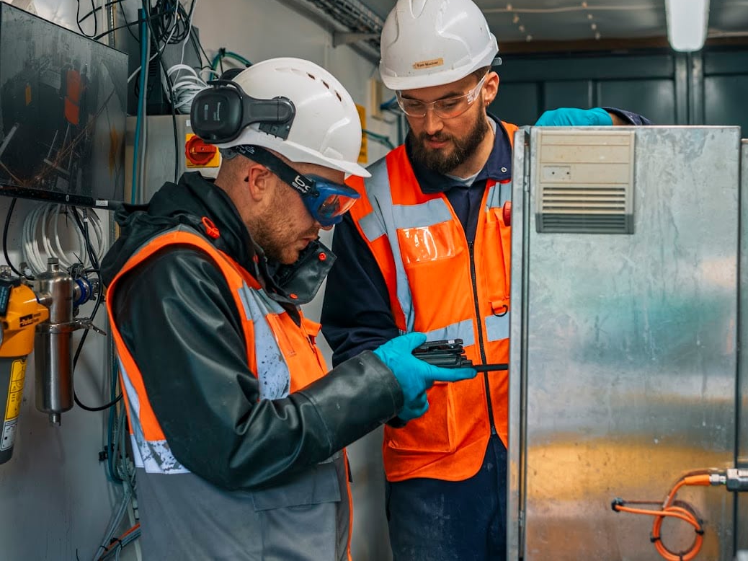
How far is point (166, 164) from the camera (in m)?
2.660
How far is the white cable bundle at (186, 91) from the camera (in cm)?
269.1
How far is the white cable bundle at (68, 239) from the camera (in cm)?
229.1
